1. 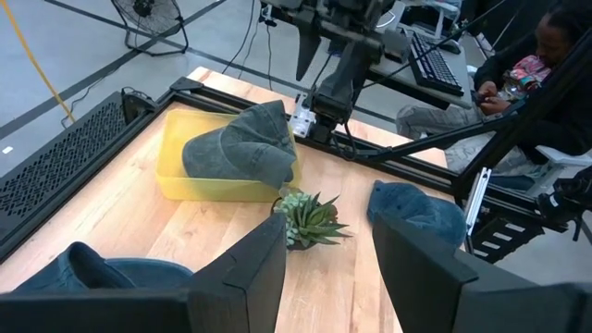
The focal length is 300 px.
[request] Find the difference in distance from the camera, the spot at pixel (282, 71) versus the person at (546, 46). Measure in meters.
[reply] 1.523
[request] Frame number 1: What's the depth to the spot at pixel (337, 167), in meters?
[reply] 0.701
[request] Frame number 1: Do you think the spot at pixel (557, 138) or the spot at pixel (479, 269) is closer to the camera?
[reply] spot at pixel (479, 269)
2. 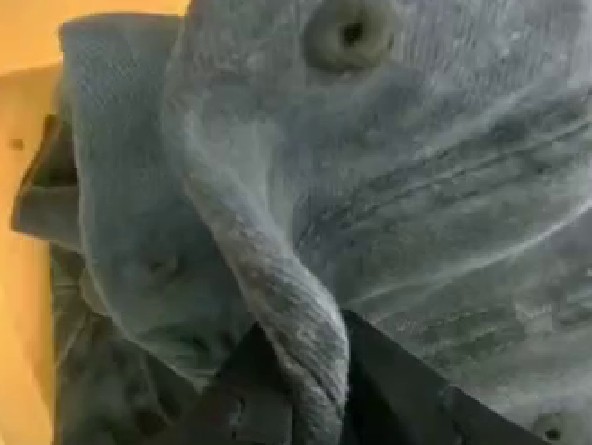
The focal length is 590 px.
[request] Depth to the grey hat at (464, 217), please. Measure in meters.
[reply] 0.103
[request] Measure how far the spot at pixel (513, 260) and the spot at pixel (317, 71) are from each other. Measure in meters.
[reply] 0.057
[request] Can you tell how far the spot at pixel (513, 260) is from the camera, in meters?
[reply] 0.114
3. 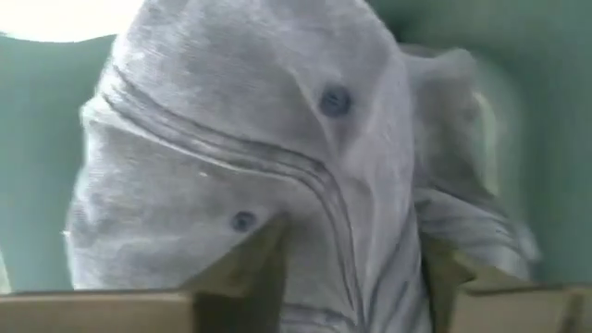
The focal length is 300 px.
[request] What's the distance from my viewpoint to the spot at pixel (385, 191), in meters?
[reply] 0.083
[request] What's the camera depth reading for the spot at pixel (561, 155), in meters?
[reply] 0.154
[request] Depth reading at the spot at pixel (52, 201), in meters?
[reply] 0.158
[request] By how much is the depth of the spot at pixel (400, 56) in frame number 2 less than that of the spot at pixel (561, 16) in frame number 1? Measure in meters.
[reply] 0.987
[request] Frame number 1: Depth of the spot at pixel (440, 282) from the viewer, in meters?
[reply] 0.062
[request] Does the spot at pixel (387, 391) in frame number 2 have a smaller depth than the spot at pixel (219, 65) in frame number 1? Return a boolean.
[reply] true
